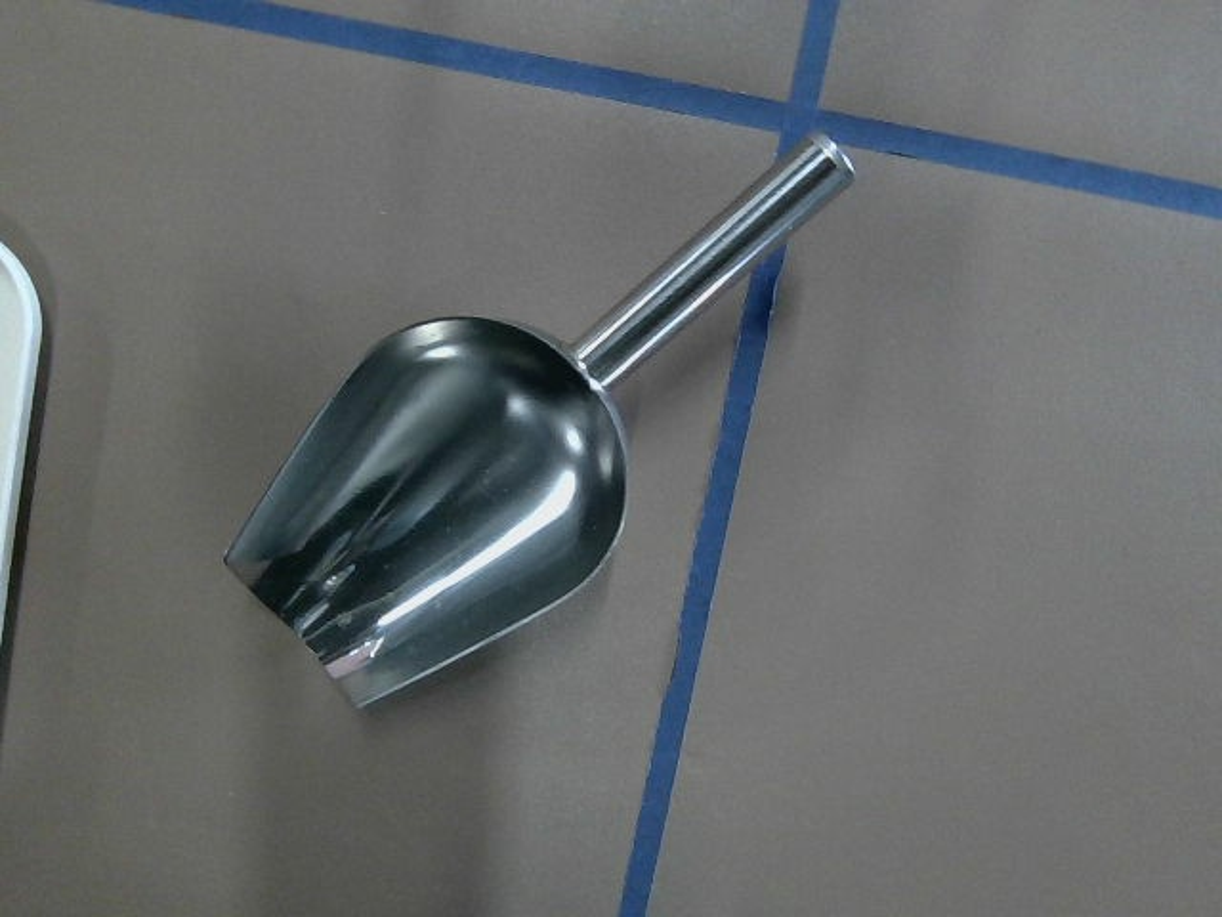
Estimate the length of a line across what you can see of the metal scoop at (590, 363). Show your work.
True size ≈ 22.9 cm
Endpoints: (297, 633), (830, 142)
Size in pixels = √((830 - 297)² + (633 - 142)²) = 725 px
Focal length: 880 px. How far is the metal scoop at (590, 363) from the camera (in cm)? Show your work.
Depth = focal length × true size / size in pixels = 880 × 22.9 / 725 = 27.8 cm
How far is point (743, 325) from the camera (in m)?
0.303
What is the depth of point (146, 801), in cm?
32.4
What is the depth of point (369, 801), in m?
0.323
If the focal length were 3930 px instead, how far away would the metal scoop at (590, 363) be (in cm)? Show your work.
Depth = focal length × true size / size in pixels = 3930 × 22.9 / 725 = 124.1 cm
